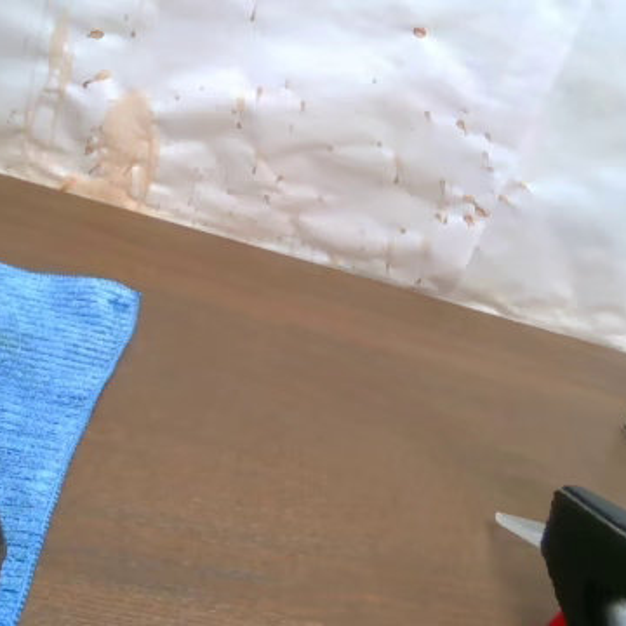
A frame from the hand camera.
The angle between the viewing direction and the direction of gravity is 62 deg.
